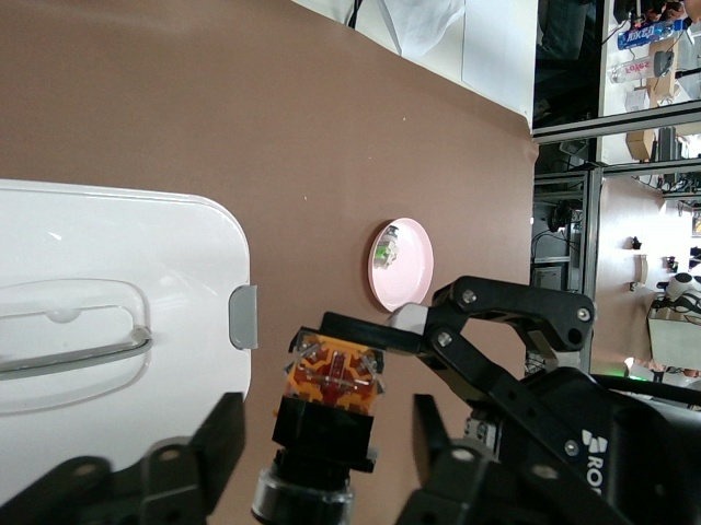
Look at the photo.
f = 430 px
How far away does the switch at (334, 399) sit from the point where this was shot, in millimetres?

The camera is 141 millimetres from the switch at (334, 399).

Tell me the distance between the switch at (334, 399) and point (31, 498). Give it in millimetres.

81 millimetres or so.

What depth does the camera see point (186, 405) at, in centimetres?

Point (186, 405) sits about 38.7 centimetres away.

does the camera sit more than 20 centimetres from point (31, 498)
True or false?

false

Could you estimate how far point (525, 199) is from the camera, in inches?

Around 46.7 inches.

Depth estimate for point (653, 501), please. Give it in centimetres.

Somewhere near 13.4 centimetres.

